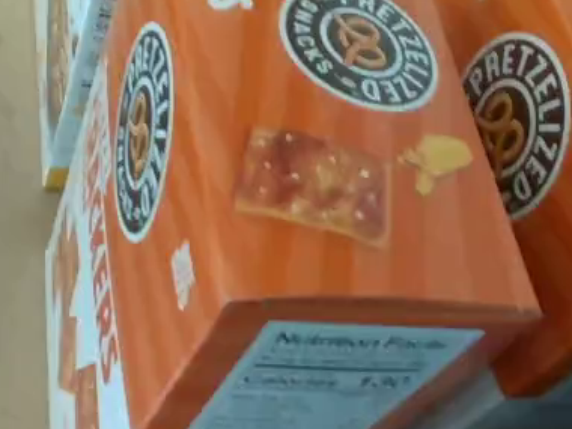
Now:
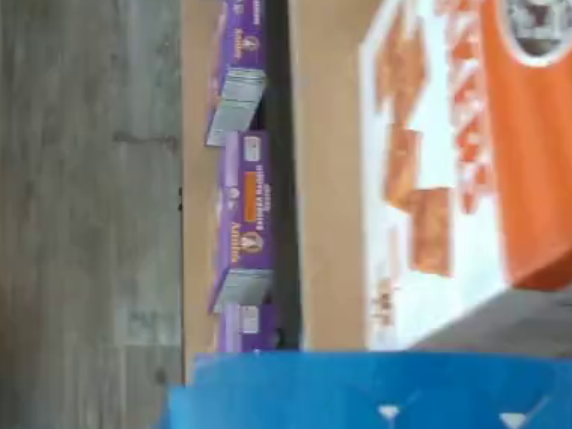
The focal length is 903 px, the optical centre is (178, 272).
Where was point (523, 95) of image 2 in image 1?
[130, 267]
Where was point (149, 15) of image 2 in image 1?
out of view
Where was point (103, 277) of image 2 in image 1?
out of view
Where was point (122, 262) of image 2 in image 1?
out of view
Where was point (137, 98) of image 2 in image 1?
out of view
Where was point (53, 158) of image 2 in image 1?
out of view
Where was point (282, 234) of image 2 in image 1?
out of view
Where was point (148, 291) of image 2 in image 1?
out of view
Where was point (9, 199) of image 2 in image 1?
out of view
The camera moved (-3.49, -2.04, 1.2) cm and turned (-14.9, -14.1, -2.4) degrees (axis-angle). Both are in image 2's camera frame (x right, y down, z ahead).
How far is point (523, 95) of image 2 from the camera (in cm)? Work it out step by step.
In image 1: (130, 267)
Lens distortion: small
Corrected for the turn = (130, 267) rotated by (14.9, 14.1, 2.4) degrees = (364, 26)
Parallax in x = 364 - 523 = -159 px
Pixels from centre = 364 - 178 = 186 px
Depth = (focal length * move right - pixels from centre * move ahead) / parallax = (903 * (-3.49) - 186 * 1.2) / (-159) = (-3151.47 - 223.2) / (-159) = -3374.67 / (-159) = 21.2 cm
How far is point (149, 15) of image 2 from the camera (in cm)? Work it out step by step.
In image 1: out of view, so can't triangulate
Depth by eye: about 118.9 cm
